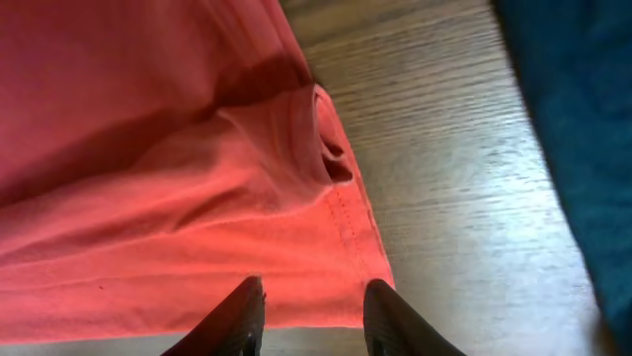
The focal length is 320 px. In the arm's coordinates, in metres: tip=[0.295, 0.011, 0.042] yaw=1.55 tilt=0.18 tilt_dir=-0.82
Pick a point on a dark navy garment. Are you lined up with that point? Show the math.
Dark navy garment: pixel (567, 35)
Spot straight below the gripper: (329, 193)
Error right in the image ~ 0.069 m
Error up in the image ~ 0.065 m
Image right, in the arm's axes = (cos(yaw), sin(yaw)) = (cos(1.55), sin(1.55)) = (0.021, 1.000)
Image up, in the arm's axes = (-sin(yaw), cos(yaw)) = (-1.000, 0.021)
Move = error right * image right + error up * image up = 0.069 * (0.021, 1.000) + 0.065 * (-1.000, 0.021) = (-0.064, 0.070) m
New position = tip + move = (0.295, 0.011) + (-0.064, 0.070) = (0.231, 0.081) m
Distance to move = sqrt((-0.064)**2 + 0.070**2) = 0.095 m
Lined up (within 0.02 m)? 0.095 >= 0.02, so no
